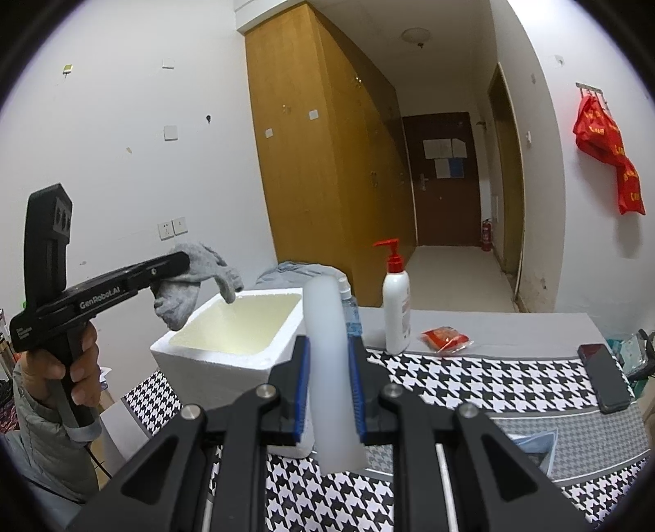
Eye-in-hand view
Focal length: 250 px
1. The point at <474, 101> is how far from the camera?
Looking through the camera, the point at <474, 101> is about 247.4 centimetres away.
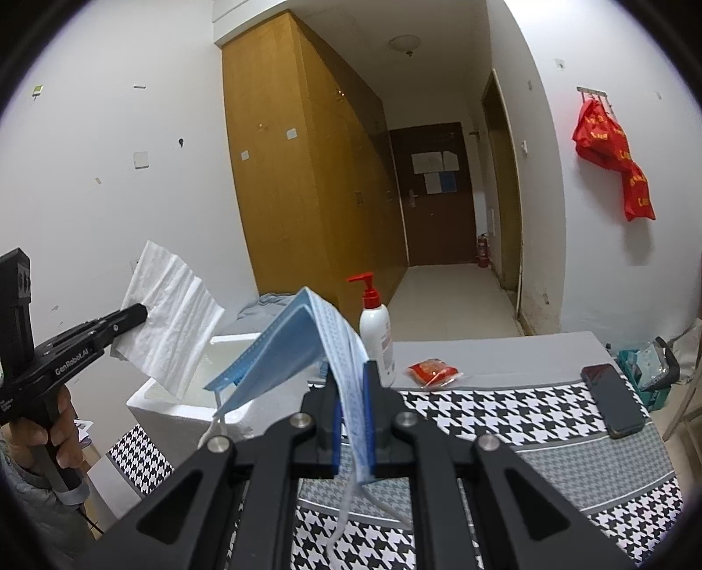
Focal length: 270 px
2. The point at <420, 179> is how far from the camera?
Looking through the camera, the point at <420, 179> is about 342.5 centimetres away.
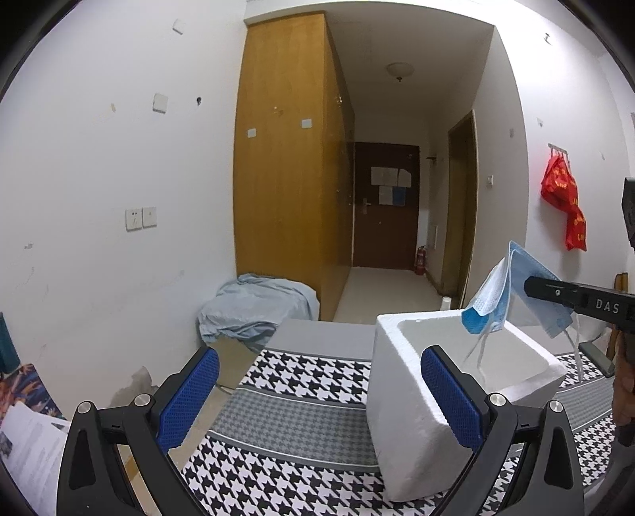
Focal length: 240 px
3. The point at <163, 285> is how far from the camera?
Looking through the camera, the point at <163, 285> is about 94.7 centimetres away.
